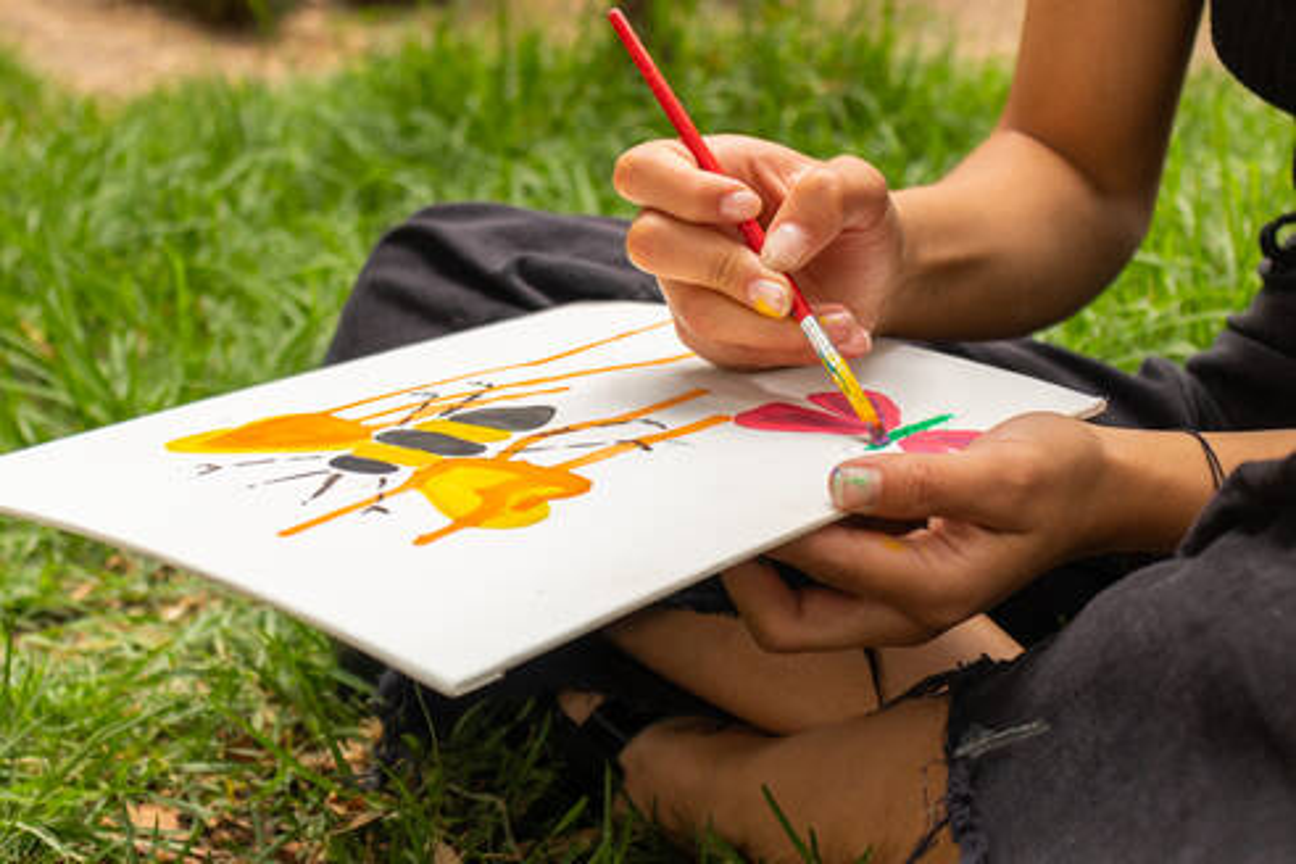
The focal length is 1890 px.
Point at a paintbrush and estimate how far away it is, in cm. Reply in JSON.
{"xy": [752, 230], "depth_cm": 67.3}
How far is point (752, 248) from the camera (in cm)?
67.3
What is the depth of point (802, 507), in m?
0.588
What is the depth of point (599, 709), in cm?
73.4
